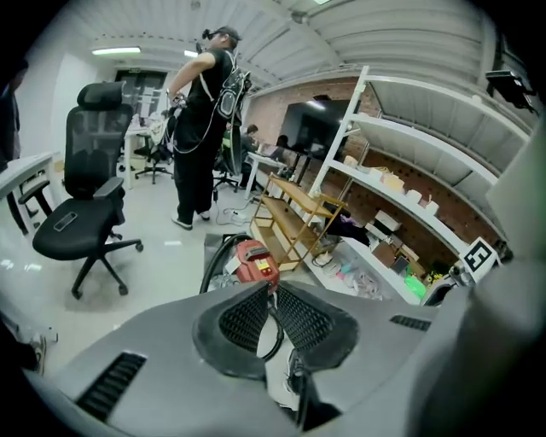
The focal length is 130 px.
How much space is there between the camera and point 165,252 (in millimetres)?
853

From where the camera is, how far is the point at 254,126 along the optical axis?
1953 millimetres

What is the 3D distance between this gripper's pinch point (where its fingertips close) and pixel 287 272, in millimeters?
1162

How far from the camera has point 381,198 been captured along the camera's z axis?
3.798 ft

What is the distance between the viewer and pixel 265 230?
1.550m

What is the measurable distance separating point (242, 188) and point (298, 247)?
1774 mm

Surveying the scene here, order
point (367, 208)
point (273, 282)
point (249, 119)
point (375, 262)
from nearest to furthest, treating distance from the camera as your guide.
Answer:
point (273, 282)
point (375, 262)
point (367, 208)
point (249, 119)

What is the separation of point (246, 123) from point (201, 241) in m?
4.594

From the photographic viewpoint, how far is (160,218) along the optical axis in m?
1.101

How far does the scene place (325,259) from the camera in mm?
1114

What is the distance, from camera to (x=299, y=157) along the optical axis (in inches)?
69.08

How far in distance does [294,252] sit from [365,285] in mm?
781

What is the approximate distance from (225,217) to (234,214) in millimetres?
130

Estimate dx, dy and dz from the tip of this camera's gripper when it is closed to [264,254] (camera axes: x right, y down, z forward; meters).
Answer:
(-0.056, 0.144, 0.562)

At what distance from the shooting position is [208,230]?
1.263 m

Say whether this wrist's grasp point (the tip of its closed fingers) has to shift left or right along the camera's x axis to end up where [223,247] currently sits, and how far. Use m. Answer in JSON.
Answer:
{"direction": "left", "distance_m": 0.270}

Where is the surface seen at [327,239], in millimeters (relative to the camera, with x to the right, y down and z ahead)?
(508, 208, 1176)

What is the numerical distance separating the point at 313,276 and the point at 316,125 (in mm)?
1684

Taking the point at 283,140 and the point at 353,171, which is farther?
the point at 283,140

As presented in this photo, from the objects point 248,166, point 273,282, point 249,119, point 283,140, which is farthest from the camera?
point 249,119

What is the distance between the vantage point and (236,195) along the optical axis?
2.235 metres

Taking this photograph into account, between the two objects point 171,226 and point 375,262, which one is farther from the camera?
point 171,226

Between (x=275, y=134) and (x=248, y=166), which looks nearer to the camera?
(x=248, y=166)

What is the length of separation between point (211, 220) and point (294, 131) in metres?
1.603

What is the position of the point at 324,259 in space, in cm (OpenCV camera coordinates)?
(46.5, 38.8, 111.2)

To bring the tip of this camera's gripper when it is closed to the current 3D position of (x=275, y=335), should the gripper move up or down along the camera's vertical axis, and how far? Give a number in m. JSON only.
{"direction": "down", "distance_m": 0.713}

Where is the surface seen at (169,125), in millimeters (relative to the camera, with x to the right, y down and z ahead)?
(-1492, -1325, 1303)
